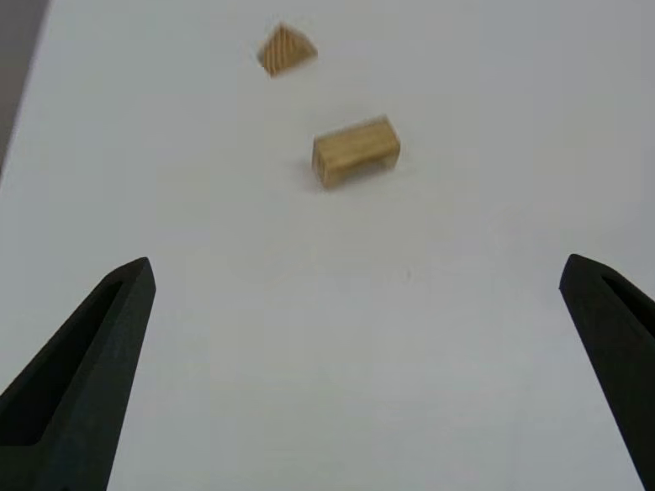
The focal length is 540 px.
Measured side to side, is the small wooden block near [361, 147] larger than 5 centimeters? no
